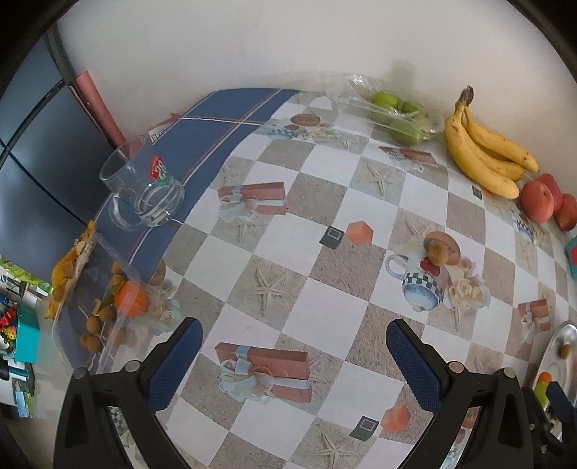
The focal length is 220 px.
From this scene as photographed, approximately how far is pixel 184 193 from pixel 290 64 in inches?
13.98

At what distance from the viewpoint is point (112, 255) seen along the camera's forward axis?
0.186 m

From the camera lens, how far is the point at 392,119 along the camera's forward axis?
0.253 meters

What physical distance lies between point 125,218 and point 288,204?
0.284 meters

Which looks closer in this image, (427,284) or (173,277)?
(427,284)

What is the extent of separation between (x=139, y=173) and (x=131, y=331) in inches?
7.73

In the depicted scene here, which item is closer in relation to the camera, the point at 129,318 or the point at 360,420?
the point at 360,420

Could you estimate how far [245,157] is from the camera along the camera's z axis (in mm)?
296

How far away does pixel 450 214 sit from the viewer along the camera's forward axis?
22.8 centimetres

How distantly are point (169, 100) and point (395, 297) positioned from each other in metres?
0.860

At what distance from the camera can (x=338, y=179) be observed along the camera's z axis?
26.4 cm

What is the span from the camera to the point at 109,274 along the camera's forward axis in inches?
9.88

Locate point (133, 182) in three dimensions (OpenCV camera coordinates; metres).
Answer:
(-0.188, -0.085, 0.204)

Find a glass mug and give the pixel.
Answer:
(142,188)

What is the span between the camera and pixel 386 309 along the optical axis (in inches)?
7.84

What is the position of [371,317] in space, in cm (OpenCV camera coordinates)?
(7.7, 6.1, 19.8)

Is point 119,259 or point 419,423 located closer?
point 419,423

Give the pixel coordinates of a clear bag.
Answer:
(105, 310)

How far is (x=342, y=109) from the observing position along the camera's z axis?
0.307 meters
